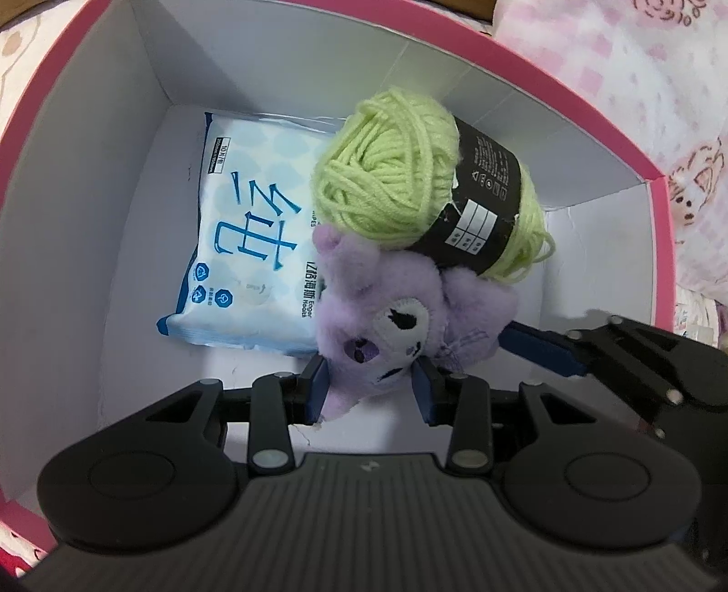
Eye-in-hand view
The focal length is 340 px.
How far from the camera would you say point (305, 284) is? Roughly is fine. Spell it out.
sixteen centimetres
What's the depth to point (124, 255)? Roughly is fine. Spell it out.
fifteen centimetres
Is point (606, 346) more than 8 centimetres from where the picture was taken?
yes
Give me the range from the camera to point (255, 57). Roughly is fine. Spell it out.
twelve centimetres
what's the real distance point (305, 284) to point (357, 86)
Roughly is fine. Spell it out.
ten centimetres
Depth to point (357, 86), please. Roughly is fine. Spell it out.
fourteen centimetres
How far away does point (150, 268) sit from the point where this was shot? Roughly is fine. Spell it out.
fifteen centimetres
